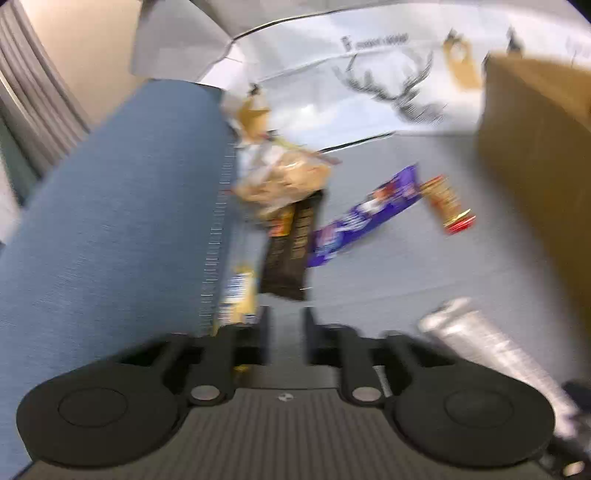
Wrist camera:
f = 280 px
true width of the purple wrapper	2 centimetres
the purple wrapper distance from viewpoint	18 centimetres
